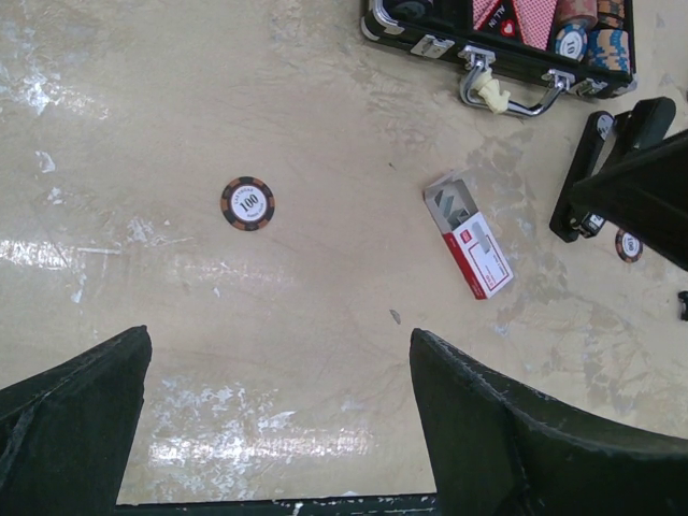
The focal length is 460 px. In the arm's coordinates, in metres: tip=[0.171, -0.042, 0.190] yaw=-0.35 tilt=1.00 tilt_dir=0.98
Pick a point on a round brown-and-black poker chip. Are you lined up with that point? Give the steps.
Round brown-and-black poker chip: pixel (248, 201)
Spot straight below the gripper: (197, 324)
Offset right in the picture ≈ 0.034 m
Offset up in the picture ≈ 0.089 m
Picture right, in the arm's axes = (cos(yaw), sin(yaw)) = (cos(-0.35), sin(-0.35)) = (0.939, -0.343)
Picture up, in the arm's axes = (-sin(yaw), cos(yaw)) = (0.343, 0.939)
Move = offset right × picture right + offset up × picture up = 0.034 × (0.939, -0.343) + 0.089 × (0.343, 0.939) = (0.062, 0.072) m
Target = tip + move = (0.171, -0.042) + (0.062, 0.072) = (0.233, 0.030) m
Distance to move = √(0.062² + 0.072²) = 0.095 m
Lined up (within 0.02 m)? 0.095 ≥ 0.02, so no
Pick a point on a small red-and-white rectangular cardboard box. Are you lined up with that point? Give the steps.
Small red-and-white rectangular cardboard box: pixel (460, 220)
Spot straight below the gripper: (197, 324)
Offset right in the picture ≈ 0.216 m
Offset up in the picture ≈ 0.086 m
Picture right, in the arm's axes = (cos(yaw), sin(yaw)) = (cos(-0.35), sin(-0.35)) = (0.939, -0.343)
Picture up, in the arm's axes = (-sin(yaw), cos(yaw)) = (0.343, 0.939)
Move = offset right × picture right + offset up × picture up = 0.216 × (0.939, -0.343) + 0.086 × (0.343, 0.939) = (0.232, 0.007) m
Target = tip + move = (0.171, -0.042) + (0.232, 0.007) = (0.403, -0.035) m
Distance to move = √(0.232² + 0.007²) = 0.232 m
Lined up (within 0.02 m)? 0.232 ≥ 0.02, so no
